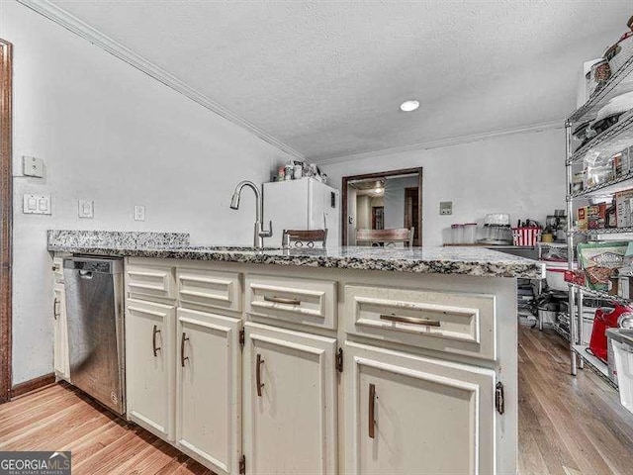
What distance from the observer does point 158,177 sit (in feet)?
8.25

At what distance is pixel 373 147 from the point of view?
14.3ft

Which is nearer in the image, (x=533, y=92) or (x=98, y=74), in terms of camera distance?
(x=98, y=74)

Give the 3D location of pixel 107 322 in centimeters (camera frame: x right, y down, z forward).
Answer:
(-95, 39, 136)

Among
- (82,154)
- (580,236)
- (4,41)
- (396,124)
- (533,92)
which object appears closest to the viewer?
(4,41)

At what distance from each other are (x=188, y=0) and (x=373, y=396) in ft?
7.46

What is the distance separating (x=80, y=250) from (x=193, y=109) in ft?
6.07

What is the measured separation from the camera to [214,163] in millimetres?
3104

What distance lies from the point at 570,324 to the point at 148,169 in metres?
3.34

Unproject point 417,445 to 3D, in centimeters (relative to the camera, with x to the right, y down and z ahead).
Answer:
(25, 50, 72)

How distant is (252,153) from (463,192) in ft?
9.20

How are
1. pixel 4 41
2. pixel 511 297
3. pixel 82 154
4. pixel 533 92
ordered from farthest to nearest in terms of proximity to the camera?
pixel 533 92 > pixel 82 154 > pixel 4 41 > pixel 511 297

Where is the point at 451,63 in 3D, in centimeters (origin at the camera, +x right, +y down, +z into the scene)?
(106, -137, 235)

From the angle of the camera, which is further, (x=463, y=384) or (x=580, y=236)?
(x=580, y=236)

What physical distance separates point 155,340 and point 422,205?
3813 millimetres

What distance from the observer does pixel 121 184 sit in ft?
7.29

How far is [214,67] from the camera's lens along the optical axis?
7.99 feet

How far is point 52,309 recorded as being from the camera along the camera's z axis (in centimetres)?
178

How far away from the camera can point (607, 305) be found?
8.05ft

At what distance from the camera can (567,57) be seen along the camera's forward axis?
7.41 ft

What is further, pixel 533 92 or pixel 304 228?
pixel 304 228

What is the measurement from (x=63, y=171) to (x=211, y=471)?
192cm

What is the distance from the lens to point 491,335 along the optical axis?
0.64m
